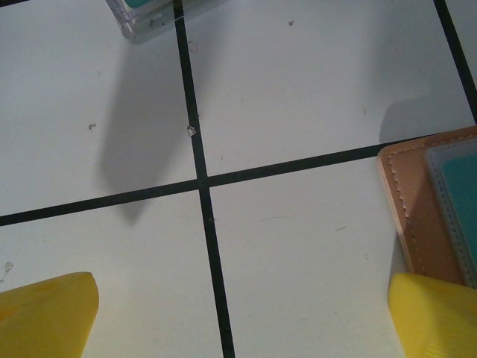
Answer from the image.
**In this picture, the card holder at (417, 216) is left of the gripper or right?**
right

**In gripper-forward terms, how far away is the card holder at (417, 216) from the tips? Answer in millimetres. No need to be exact.**
13

**As viewed from the wrist camera, by how much is the card holder at (417, 216) above or below the gripper's line? Answer in millimetres. No need to be exact.**
up: 19

